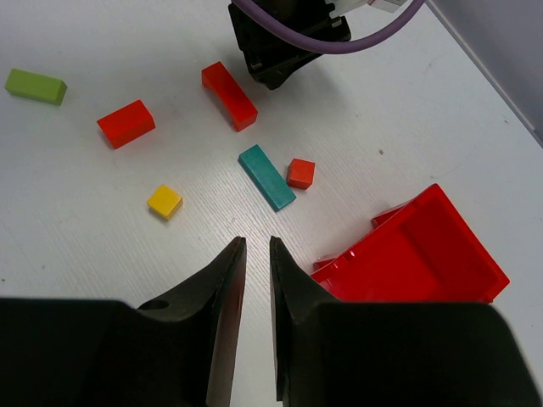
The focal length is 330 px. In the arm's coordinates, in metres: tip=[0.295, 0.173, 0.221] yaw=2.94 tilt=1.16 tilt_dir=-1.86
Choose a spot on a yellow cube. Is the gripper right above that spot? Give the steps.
Yellow cube: at (165, 201)
Where the gripper would land: (228, 275)
Error right in the image ~ -0.067 m
Error up in the image ~ 0.070 m
Image right, in the arm's axes = (cos(yaw), sin(yaw)) = (cos(2.94), sin(2.94)) = (-0.980, 0.200)
Image up, in the arm's axes = (-sin(yaw), cos(yaw)) = (-0.200, -0.980)
Move = error right * image right + error up * image up = -0.067 * (-0.980, 0.200) + 0.070 * (-0.200, -0.980) = (0.052, -0.082) m
Target = tip + move = (0.295, 0.173) + (0.052, -0.082) = (0.347, 0.091) m
Length of the move = sqrt(0.052**2 + (-0.082)**2) = 0.097 m
Lined up (within 0.02 m)? 0.097 >= 0.02, so no
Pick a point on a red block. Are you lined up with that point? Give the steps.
Red block: at (217, 80)
Where the gripper would land: (228, 275)
Error right in the image ~ -0.023 m
Error up in the image ~ 0.211 m
Image right, in the arm's axes = (cos(yaw), sin(yaw)) = (cos(2.94), sin(2.94)) = (-0.980, 0.200)
Image up, in the arm's axes = (-sin(yaw), cos(yaw)) = (-0.200, -0.980)
Move = error right * image right + error up * image up = -0.023 * (-0.980, 0.200) + 0.211 * (-0.200, -0.980) = (-0.020, -0.211) m
Target = tip + move = (0.295, 0.173) + (-0.020, -0.211) = (0.275, -0.038) m
Length of the move = sqrt((-0.020)**2 + (-0.211)**2) = 0.212 m
Lined up (within 0.02 m)? 0.212 >= 0.02, so no
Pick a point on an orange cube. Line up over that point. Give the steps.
Orange cube: at (300, 169)
Where the gripper would land: (228, 275)
Error right in the image ~ 0.072 m
Error up in the image ~ 0.114 m
Image right, in the arm's axes = (cos(yaw), sin(yaw)) = (cos(2.94), sin(2.94)) = (-0.980, 0.200)
Image up, in the arm's axes = (-sin(yaw), cos(yaw)) = (-0.200, -0.980)
Move = error right * image right + error up * image up = 0.072 * (-0.980, 0.200) + 0.114 * (-0.200, -0.980) = (-0.093, -0.097) m
Target = tip + move = (0.295, 0.173) + (-0.093, -0.097) = (0.202, 0.076) m
Length of the move = sqrt((-0.093)**2 + (-0.097)**2) = 0.134 m
Lined up already (within 0.02 m)? 0.134 >= 0.02, so no
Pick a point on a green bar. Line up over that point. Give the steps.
Green bar: at (23, 84)
Where the gripper would land: (228, 275)
Error right in the image ~ -0.221 m
Error up in the image ~ 0.190 m
Image right, in the arm's axes = (cos(yaw), sin(yaw)) = (cos(2.94), sin(2.94)) = (-0.980, 0.200)
Image up, in the arm's axes = (-sin(yaw), cos(yaw)) = (-0.200, -0.980)
Move = error right * image right + error up * image up = -0.221 * (-0.980, 0.200) + 0.190 * (-0.200, -0.980) = (0.179, -0.230) m
Target = tip + move = (0.295, 0.173) + (0.179, -0.230) = (0.474, -0.057) m
Length of the move = sqrt(0.179**2 + (-0.230)**2) = 0.291 m
Lined up already (within 0.02 m)? 0.291 >= 0.02, so no
